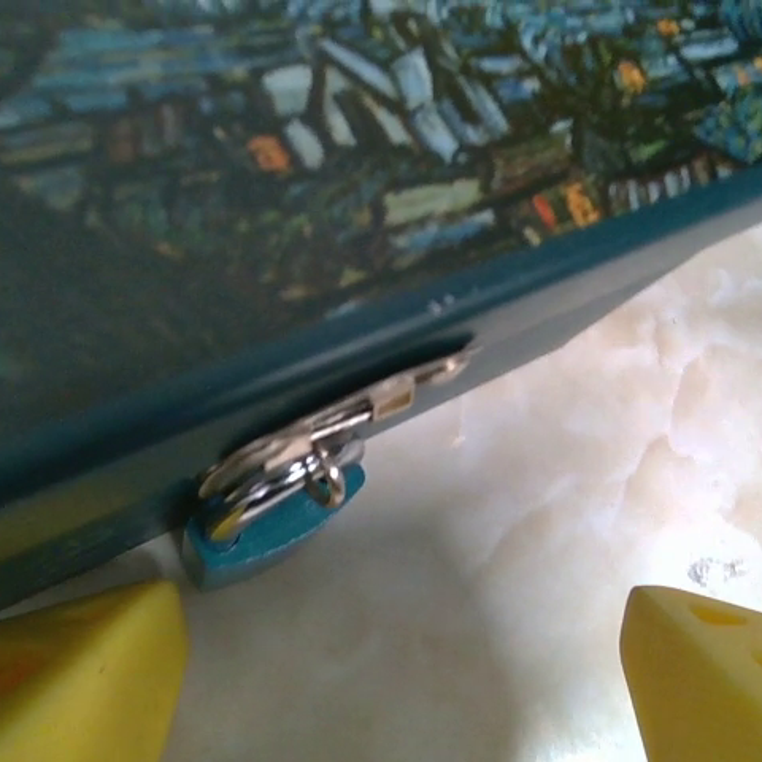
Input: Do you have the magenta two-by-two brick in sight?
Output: No.
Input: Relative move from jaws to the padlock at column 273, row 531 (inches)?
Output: Left: 0.7 in, up: 0.6 in, back: 0.0 in.
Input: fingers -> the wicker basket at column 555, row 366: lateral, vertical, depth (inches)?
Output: Not visible.
